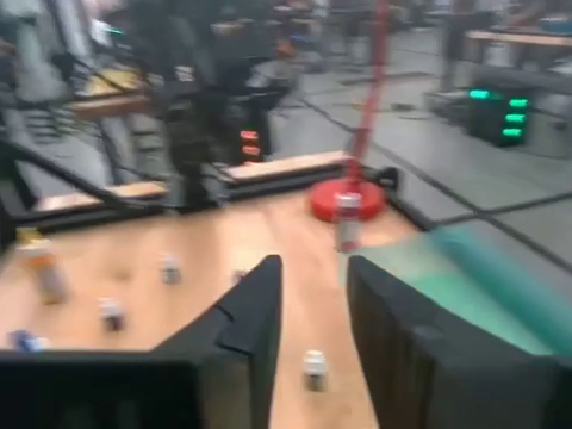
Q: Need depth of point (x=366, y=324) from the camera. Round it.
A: 9 centimeters.
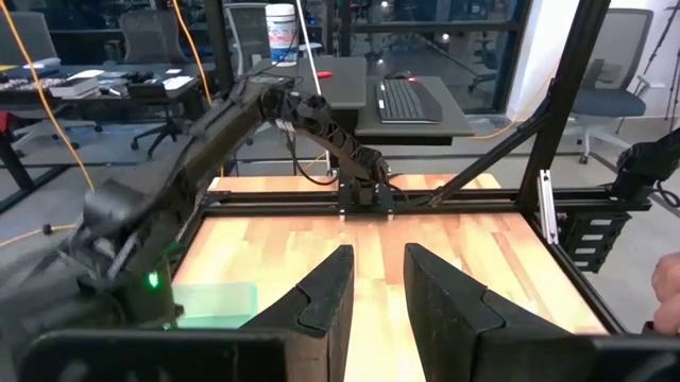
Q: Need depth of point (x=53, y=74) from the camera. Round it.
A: 202 centimeters.
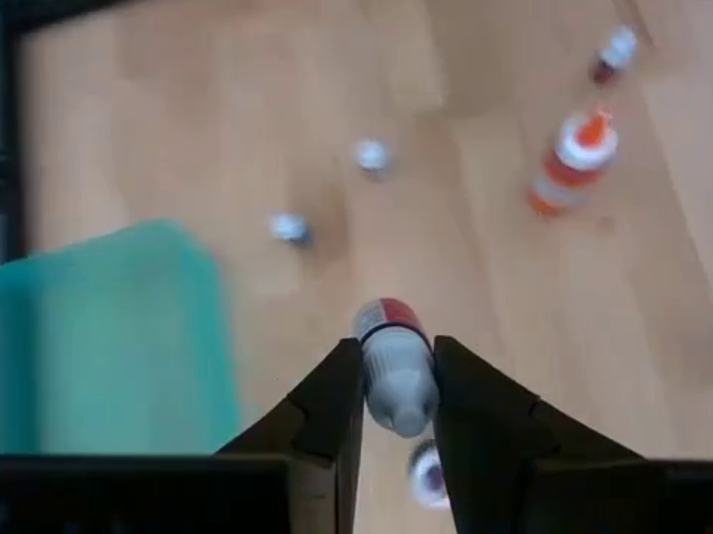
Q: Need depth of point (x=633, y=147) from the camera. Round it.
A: 36 centimeters.
